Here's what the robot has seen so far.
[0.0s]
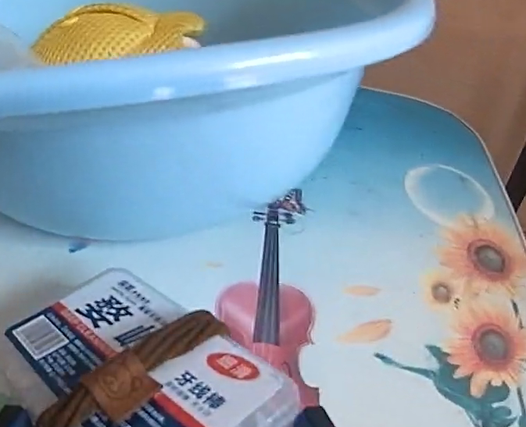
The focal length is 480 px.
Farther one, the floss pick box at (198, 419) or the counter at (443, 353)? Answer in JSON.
{"answer": "counter"}

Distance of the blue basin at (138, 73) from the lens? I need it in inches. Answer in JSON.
{"answer_in": 3.8}

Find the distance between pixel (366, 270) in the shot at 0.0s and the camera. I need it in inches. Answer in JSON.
{"answer_in": 7.5}

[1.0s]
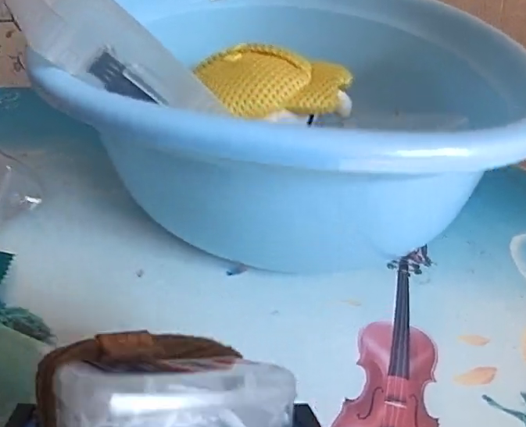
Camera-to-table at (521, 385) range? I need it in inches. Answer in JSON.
{"answer_in": 7.0}

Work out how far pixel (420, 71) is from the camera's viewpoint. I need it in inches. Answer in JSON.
{"answer_in": 11.5}

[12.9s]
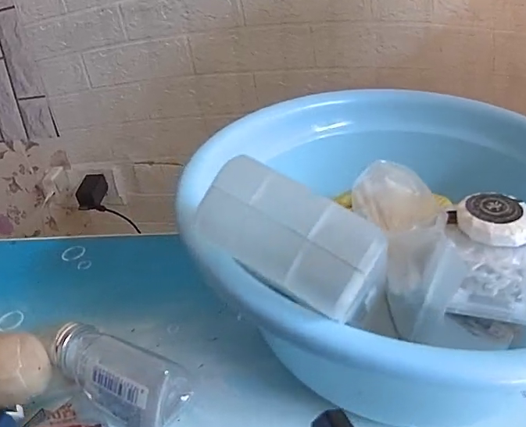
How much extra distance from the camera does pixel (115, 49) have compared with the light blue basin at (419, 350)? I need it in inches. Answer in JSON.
{"answer_in": 24.9}

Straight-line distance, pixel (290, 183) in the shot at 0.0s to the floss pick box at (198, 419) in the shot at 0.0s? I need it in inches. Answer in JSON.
{"answer_in": 4.3}

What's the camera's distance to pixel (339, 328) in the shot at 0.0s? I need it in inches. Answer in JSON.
{"answer_in": 6.6}

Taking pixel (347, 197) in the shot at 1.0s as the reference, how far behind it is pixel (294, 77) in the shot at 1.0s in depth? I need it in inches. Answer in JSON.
{"answer_in": 3.5}

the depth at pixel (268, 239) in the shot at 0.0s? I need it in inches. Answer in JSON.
{"answer_in": 7.8}

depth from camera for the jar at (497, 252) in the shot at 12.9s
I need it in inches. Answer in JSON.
{"answer_in": 7.4}

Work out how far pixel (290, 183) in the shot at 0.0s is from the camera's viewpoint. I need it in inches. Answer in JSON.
{"answer_in": 7.5}

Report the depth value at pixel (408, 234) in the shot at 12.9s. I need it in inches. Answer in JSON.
{"answer_in": 7.8}

